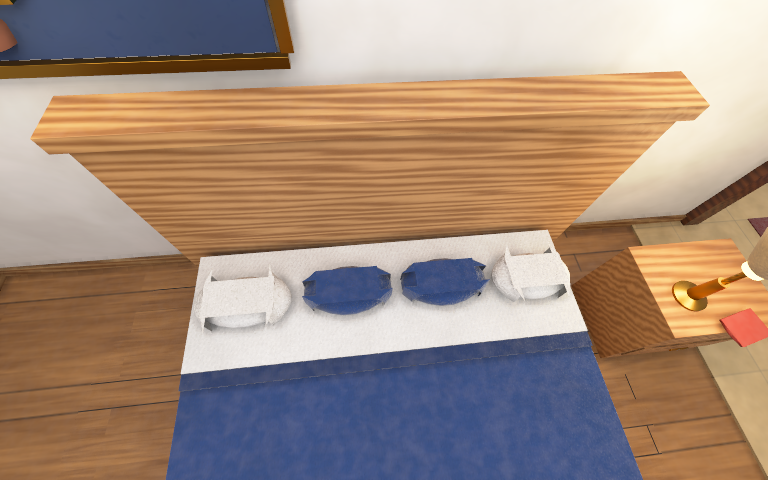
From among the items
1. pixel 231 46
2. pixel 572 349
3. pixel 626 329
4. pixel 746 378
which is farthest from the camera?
pixel 746 378

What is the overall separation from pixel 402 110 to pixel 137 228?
166.2cm

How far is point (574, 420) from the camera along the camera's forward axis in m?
1.257

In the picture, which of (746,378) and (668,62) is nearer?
(668,62)

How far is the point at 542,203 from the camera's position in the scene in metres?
1.492

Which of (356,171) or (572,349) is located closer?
(356,171)

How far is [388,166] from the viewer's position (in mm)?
1160

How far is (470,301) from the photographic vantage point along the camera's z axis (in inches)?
56.99

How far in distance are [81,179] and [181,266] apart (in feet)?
2.709

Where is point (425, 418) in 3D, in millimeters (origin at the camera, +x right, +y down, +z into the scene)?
(156, 672, 1243)

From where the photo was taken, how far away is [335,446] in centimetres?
119.0

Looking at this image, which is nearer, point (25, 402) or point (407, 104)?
point (407, 104)

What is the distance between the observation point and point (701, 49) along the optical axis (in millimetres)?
1204

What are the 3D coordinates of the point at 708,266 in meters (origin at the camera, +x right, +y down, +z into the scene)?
(1.622, 0.132, 1.651)

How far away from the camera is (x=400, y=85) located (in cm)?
102.1

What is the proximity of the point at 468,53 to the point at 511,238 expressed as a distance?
2.823ft

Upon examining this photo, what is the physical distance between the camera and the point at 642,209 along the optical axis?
2.244m

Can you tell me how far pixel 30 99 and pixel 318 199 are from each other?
987 mm

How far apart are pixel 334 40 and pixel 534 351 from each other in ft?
4.500

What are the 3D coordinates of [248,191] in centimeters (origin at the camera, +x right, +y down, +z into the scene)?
(-49.1, -17.6, 119.7)

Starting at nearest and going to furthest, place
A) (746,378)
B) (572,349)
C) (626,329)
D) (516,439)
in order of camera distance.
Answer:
1. (516,439)
2. (572,349)
3. (626,329)
4. (746,378)

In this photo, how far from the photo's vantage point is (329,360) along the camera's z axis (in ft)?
4.315

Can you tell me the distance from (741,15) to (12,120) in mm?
2522
